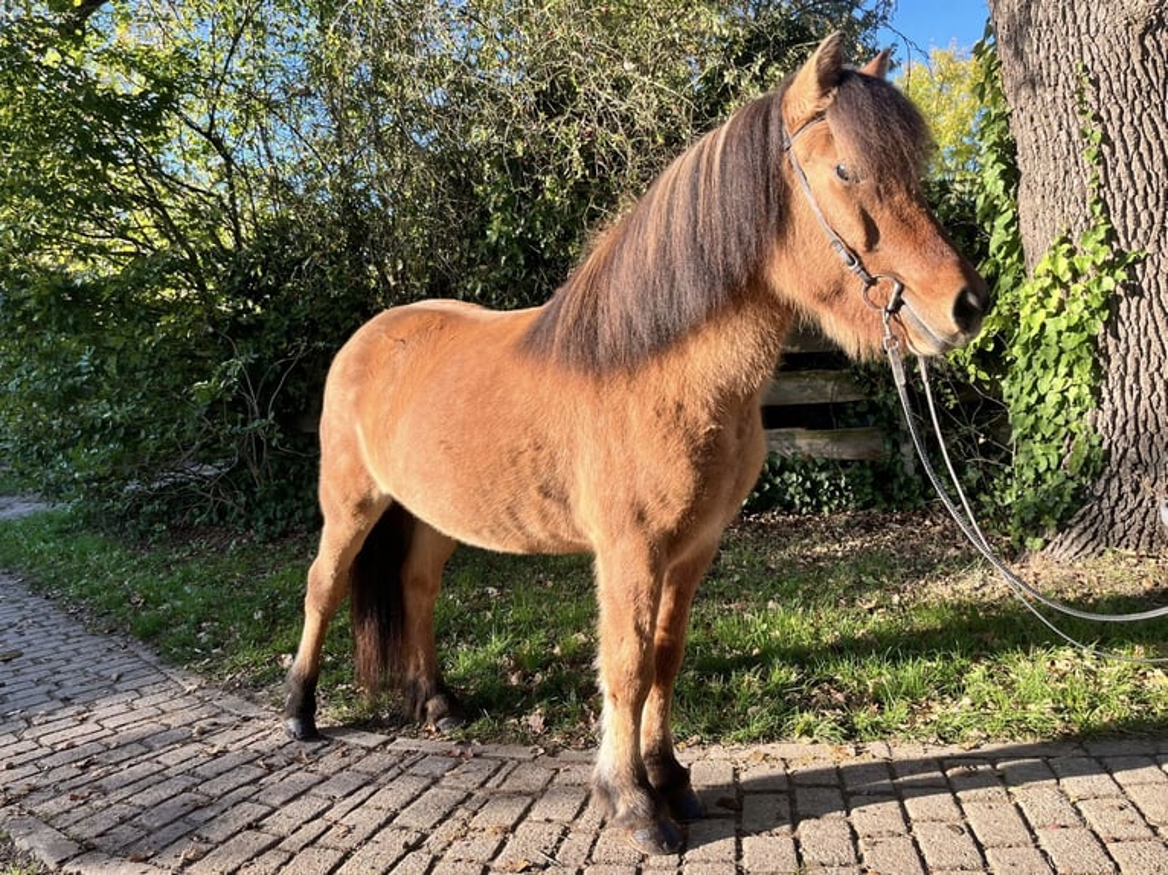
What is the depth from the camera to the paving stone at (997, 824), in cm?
262.1
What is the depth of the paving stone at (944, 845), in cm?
252.0
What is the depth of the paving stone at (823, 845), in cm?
259.0
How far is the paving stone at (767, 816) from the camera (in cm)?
279.5
